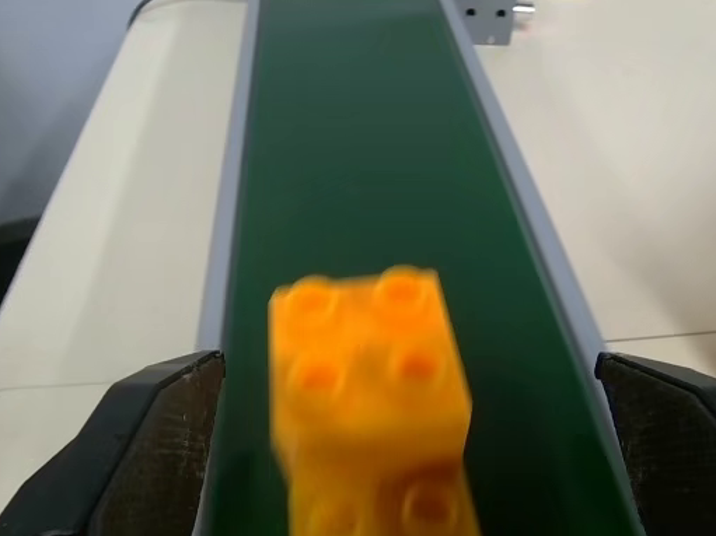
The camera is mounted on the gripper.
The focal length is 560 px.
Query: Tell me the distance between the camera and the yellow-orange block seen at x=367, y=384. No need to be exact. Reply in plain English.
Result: Approximately 4 in.
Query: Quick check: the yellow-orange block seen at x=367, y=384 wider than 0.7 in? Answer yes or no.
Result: Yes.
